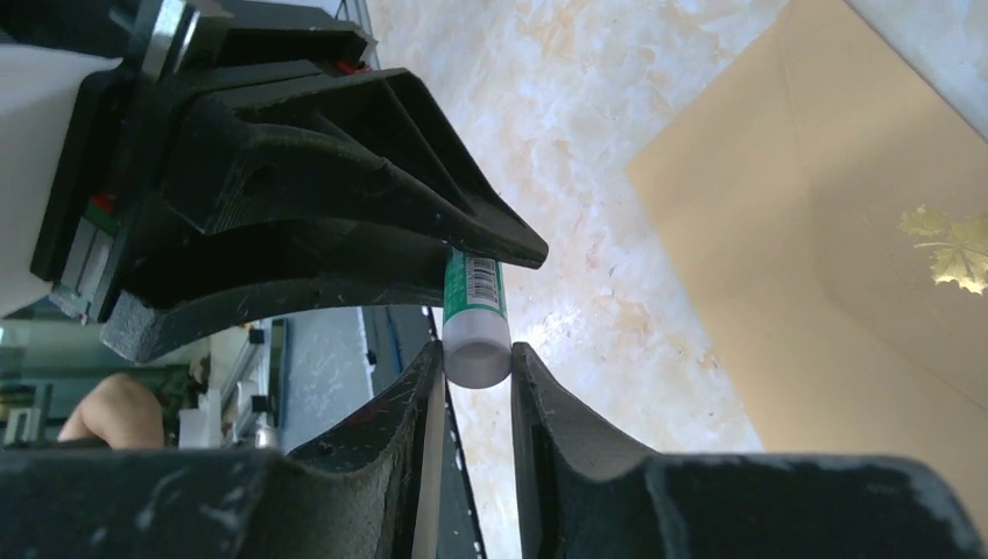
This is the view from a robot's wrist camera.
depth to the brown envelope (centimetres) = 19
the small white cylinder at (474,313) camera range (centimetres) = 14
